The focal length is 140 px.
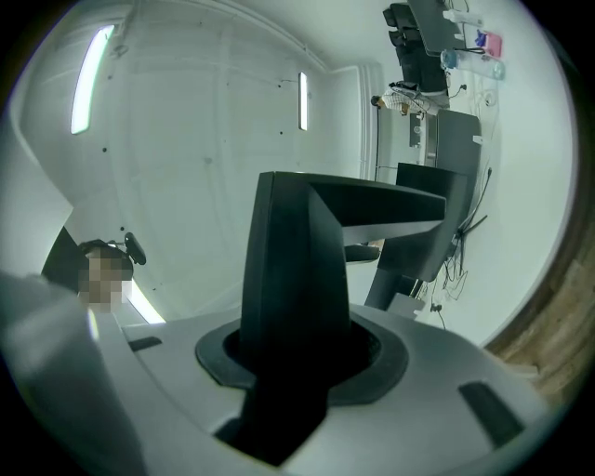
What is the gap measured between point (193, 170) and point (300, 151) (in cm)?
242.1

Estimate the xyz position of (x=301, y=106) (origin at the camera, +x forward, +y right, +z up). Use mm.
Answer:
(2007, 38, 2339)

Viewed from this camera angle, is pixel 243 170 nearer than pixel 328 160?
Yes

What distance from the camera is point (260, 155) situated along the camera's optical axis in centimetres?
241.7

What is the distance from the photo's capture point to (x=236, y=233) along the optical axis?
2.470 meters

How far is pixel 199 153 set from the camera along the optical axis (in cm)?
160.4

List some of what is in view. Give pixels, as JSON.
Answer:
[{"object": "telephone", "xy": [296, 260]}]

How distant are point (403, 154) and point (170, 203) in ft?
15.426

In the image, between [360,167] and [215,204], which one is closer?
[215,204]

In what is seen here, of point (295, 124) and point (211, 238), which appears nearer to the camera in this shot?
point (211, 238)

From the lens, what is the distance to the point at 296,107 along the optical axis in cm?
258.7

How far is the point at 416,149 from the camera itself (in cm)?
243.2

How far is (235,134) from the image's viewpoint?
1914 mm

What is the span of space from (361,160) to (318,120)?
5.506 ft

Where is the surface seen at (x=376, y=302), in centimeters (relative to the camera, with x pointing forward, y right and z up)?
(120.0, 74.7, -65.4)

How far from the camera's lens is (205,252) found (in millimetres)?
2068

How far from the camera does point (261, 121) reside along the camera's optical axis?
2161 mm

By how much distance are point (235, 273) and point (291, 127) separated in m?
3.388
